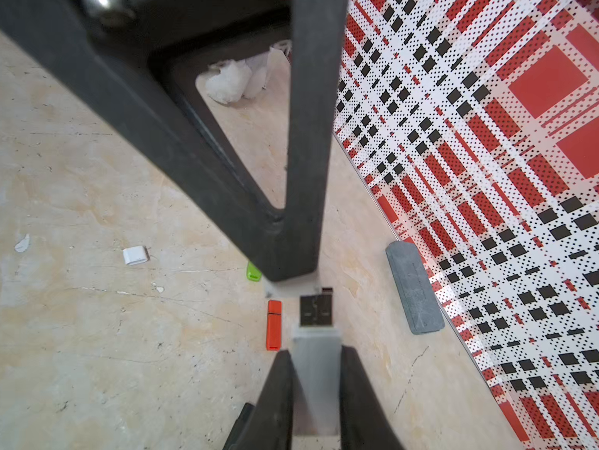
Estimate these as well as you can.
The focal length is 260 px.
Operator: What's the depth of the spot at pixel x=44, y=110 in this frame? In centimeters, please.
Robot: About 31.9 cm.
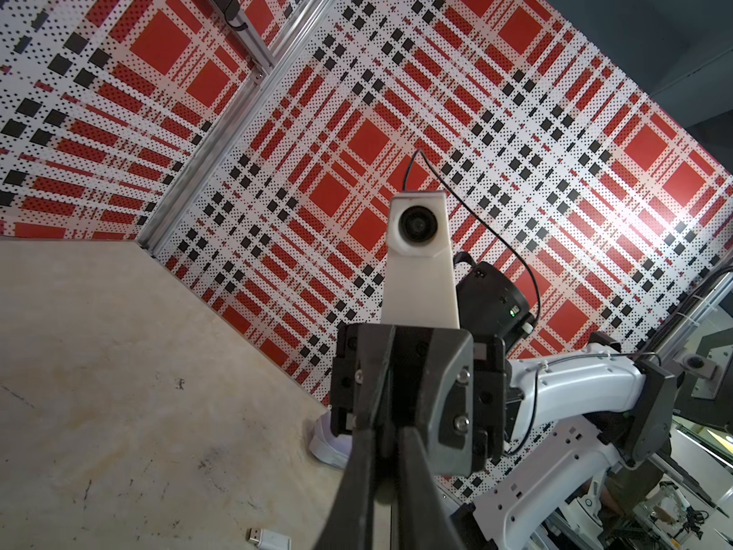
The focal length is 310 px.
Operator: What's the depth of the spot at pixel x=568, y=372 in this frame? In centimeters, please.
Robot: About 33.7 cm.
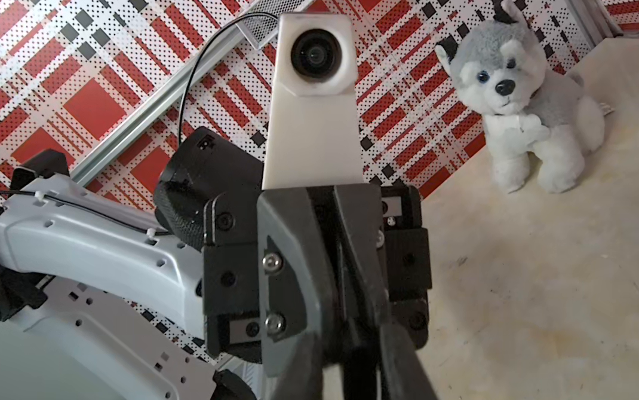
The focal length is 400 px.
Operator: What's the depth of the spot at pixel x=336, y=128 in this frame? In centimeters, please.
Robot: About 18.3 cm.
